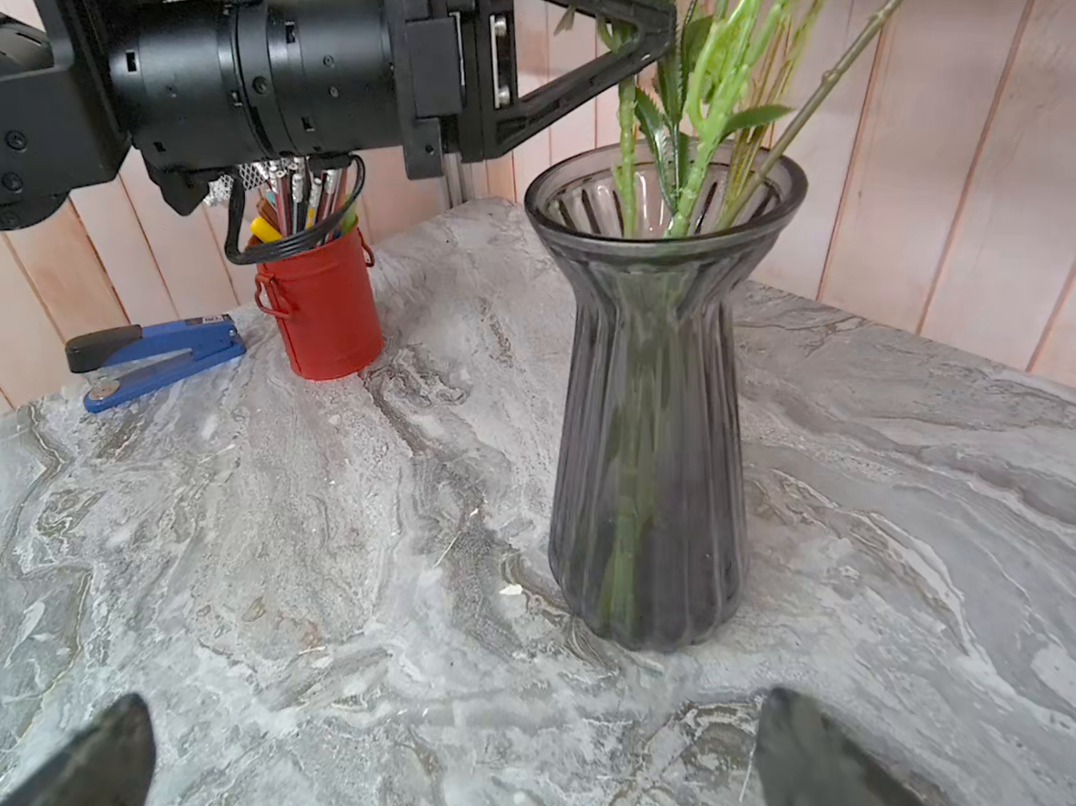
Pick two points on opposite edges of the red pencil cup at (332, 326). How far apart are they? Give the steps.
Physical size ≈ 11.1 cm
Opposite edges: (305, 252), (350, 374)
Size in the image = √((350 - 305)² + (374 - 252)²) = 130 px
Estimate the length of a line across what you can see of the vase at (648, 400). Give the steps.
Physical size ≈ 20.5 cm
Opposite edges: (629, 647), (664, 204)
Size in the image = √((664 - 629)² + (647 - 204)²) = 444 px
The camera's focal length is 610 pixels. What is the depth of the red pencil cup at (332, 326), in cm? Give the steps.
Distance = focal length × physical size / size in the image = 610 × 11.1 / 130 = 52.1 cm
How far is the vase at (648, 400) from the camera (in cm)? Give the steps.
Distance = focal length × physical size / size in the image = 610 × 20.5 / 444 = 28.2 cm
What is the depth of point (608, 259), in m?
0.23
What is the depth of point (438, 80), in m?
0.19
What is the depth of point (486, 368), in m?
0.54
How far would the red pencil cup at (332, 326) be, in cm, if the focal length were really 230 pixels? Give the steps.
Distance = focal length × physical size / size in the image = 230 × 11.1 / 130 = 19.6 cm
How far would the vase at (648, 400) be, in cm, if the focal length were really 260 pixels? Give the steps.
Distance = focal length × physical size / size in the image = 260 × 20.5 / 444 = 12.0 cm
